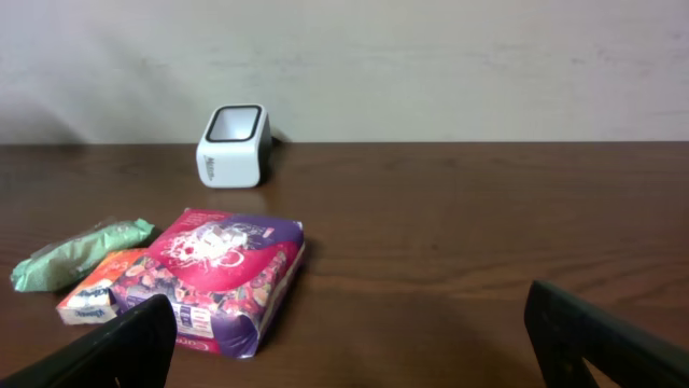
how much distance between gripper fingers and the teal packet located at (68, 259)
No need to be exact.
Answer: approx 35 centimeters
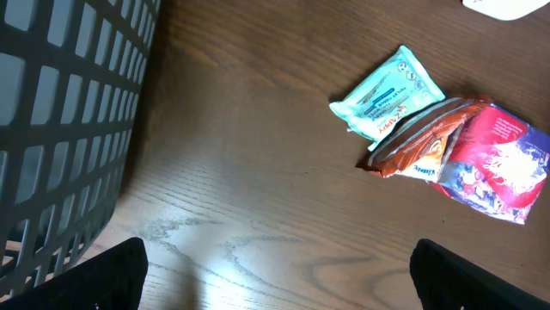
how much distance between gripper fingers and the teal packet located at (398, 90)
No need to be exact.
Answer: approx 31 centimeters
